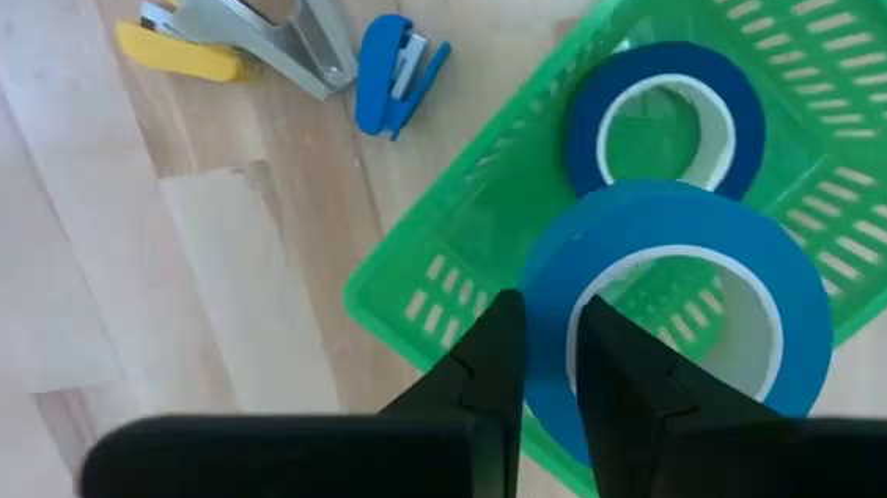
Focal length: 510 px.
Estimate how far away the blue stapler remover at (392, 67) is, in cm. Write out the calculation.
Physical size ≈ 3.5 cm
Edges: (359, 125), (414, 31)
Size in the image = √((414 - 359)² + (125 - 31)²) = 109 px
Depth = focal length × physical size / size in the image = 510 × 3.5 / 109 = 16.4 cm
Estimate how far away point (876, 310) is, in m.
0.14
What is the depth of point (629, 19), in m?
0.17
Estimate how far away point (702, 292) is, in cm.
18.1
